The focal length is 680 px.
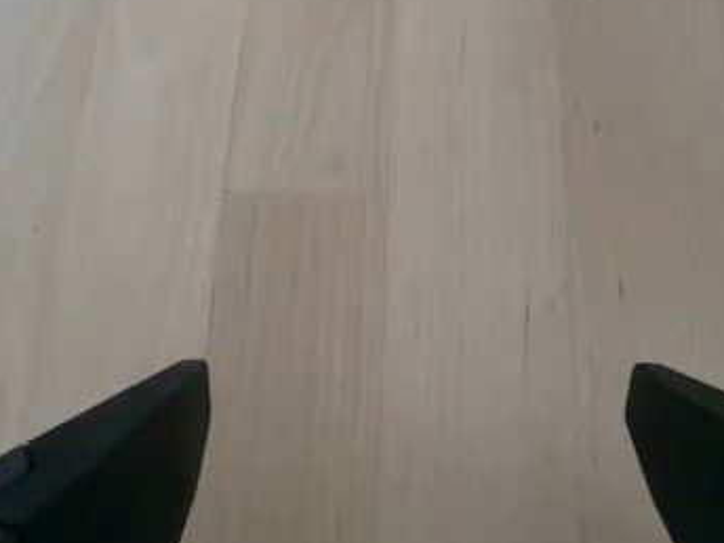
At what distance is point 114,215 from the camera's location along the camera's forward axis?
0.636 ft

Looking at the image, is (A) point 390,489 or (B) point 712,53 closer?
(A) point 390,489

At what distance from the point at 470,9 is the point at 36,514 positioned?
0.187 m

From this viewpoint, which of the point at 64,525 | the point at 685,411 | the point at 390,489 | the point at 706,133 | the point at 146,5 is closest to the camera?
the point at 64,525

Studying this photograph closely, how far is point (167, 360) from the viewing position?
0.179 meters

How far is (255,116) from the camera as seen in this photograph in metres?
0.200

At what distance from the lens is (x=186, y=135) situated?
0.656ft

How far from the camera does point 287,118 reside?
7.84 inches

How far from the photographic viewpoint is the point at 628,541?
0.514 feet

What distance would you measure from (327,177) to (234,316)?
0.153ft

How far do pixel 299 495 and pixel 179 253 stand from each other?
0.073m

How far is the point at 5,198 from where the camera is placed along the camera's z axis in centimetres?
19.8

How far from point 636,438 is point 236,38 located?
16.4 centimetres

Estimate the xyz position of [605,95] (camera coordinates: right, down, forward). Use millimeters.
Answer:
(69, -50, 193)

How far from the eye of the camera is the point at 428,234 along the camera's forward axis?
0.605ft

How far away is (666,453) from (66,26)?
21.0 cm

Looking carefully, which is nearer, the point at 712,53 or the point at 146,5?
the point at 712,53

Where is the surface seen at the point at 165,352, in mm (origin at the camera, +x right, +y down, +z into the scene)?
(-52, 21, 180)

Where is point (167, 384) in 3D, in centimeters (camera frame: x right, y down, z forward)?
(-2.7, 1.5, 9.3)

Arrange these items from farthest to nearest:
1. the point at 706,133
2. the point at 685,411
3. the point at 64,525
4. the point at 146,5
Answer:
1. the point at 146,5
2. the point at 706,133
3. the point at 685,411
4. the point at 64,525

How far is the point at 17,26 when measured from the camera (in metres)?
0.218

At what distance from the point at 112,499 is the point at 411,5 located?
17.6 cm
